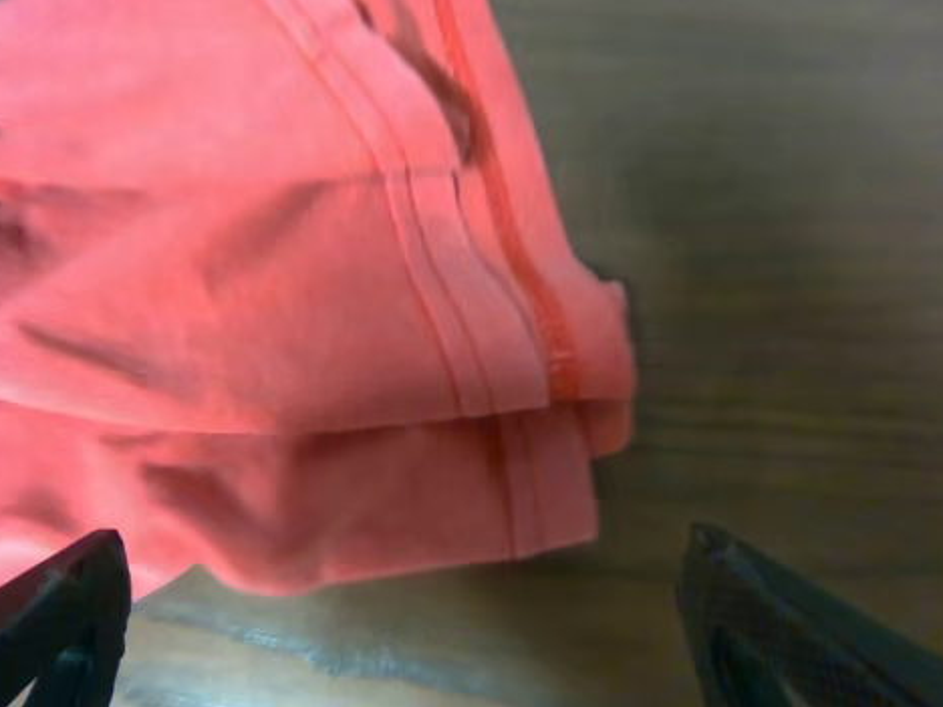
The distance separating the red cloth at (x=250, y=349) from the fingertips is 3.4 inches.
